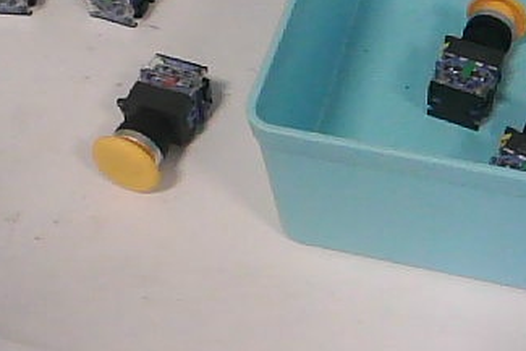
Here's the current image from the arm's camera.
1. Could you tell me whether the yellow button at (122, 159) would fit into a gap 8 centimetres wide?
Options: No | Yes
Yes
